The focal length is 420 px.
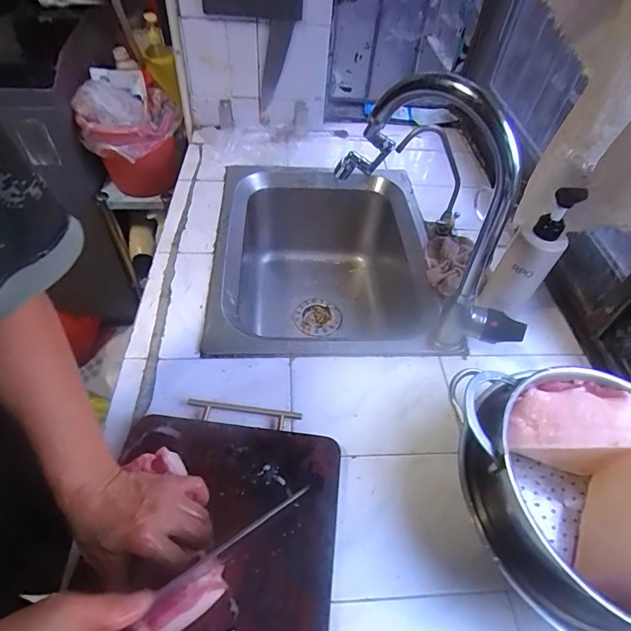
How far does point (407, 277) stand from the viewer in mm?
942

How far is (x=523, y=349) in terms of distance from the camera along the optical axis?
0.649 m

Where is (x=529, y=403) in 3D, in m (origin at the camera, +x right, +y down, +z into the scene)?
(0.250, 0.103, 0.486)

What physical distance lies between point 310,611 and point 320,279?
27.55 inches

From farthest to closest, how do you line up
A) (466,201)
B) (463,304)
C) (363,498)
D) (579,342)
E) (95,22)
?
(95,22) → (466,201) → (579,342) → (463,304) → (363,498)

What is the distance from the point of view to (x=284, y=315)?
3.043 ft

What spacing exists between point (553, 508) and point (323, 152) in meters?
0.799

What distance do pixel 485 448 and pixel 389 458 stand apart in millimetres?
144

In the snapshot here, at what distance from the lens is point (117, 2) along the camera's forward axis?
2.987ft

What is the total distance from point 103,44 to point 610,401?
1.342 metres

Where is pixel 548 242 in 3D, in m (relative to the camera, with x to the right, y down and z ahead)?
(0.319, -0.100, 0.570)

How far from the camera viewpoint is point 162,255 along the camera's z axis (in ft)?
2.371

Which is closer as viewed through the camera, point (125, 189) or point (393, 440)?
point (393, 440)

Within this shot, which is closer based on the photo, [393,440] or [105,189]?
[393,440]

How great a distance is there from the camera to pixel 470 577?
1.472 ft

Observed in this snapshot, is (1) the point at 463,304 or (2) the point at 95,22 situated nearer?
(1) the point at 463,304

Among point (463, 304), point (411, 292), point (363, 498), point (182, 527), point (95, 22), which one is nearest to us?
point (182, 527)

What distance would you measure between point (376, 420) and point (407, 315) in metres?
0.369

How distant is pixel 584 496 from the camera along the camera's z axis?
48.7 centimetres

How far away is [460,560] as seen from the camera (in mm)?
459

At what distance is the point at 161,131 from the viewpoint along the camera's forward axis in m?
0.924

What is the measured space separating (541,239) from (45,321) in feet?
1.972

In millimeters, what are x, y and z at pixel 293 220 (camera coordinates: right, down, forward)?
(-51, -218, 957)
